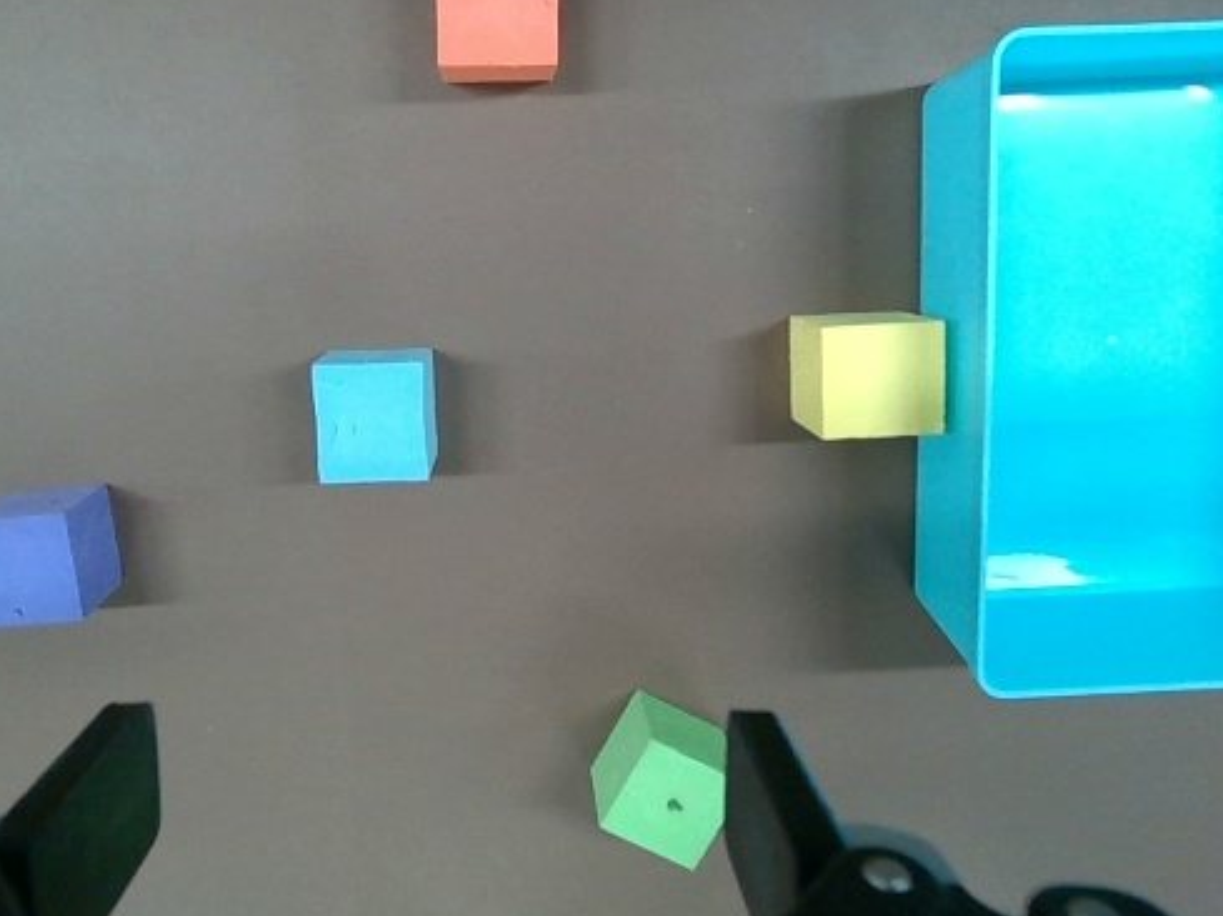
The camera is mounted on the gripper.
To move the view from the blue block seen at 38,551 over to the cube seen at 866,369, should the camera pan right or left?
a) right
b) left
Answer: a) right
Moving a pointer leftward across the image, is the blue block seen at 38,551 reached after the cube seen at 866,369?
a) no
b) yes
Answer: b) yes
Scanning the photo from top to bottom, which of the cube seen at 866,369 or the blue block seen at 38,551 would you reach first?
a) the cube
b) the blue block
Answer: a) the cube
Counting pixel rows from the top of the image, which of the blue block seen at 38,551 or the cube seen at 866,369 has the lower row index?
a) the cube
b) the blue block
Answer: a) the cube
